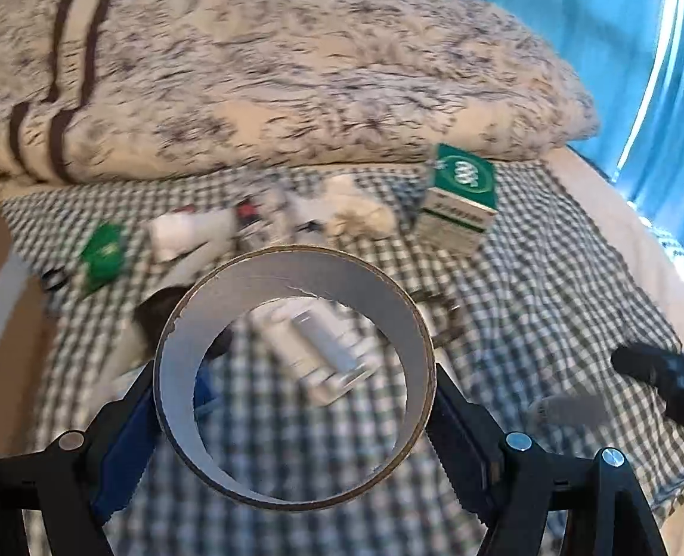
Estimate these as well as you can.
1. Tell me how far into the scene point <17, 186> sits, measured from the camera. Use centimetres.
43.9 centimetres
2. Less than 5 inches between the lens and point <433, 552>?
Nope
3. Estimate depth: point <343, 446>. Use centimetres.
24.1 centimetres
